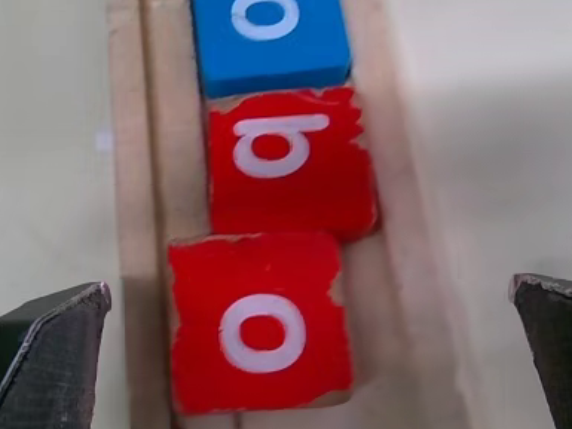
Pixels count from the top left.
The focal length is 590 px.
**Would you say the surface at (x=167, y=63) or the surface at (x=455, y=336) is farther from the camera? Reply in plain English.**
Between the surface at (x=167, y=63) and the surface at (x=455, y=336), the more distant from the lens is the surface at (x=167, y=63).

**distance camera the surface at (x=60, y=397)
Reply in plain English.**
The surface at (x=60, y=397) lies at roughly 74 millimetres from the camera.

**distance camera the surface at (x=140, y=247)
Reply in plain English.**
The photo places the surface at (x=140, y=247) at a depth of 118 millimetres.

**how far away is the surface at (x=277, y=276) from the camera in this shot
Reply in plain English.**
The estimated depth of the surface at (x=277, y=276) from the camera is 105 millimetres.

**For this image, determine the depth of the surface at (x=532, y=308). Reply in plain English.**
The camera sees the surface at (x=532, y=308) at a depth of 95 millimetres.

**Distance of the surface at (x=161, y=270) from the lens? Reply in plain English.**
The photo places the surface at (x=161, y=270) at a depth of 115 millimetres.

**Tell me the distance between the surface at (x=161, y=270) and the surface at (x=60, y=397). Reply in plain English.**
The surface at (x=161, y=270) and the surface at (x=60, y=397) are 43 millimetres apart.

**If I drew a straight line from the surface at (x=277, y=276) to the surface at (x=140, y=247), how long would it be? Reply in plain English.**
Measured in 3D, the distance from the surface at (x=277, y=276) to the surface at (x=140, y=247) is 31 millimetres.

